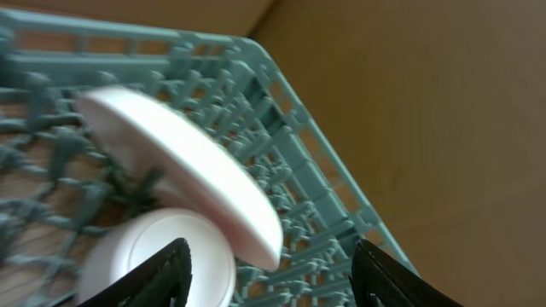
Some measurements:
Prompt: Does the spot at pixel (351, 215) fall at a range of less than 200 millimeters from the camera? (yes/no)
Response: No

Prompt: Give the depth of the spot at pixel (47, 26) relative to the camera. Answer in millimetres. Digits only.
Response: 241

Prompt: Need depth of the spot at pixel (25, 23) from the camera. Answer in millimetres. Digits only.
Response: 230

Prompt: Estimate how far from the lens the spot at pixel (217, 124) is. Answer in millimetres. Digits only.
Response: 435

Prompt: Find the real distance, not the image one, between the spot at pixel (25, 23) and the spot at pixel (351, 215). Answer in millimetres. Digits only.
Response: 437

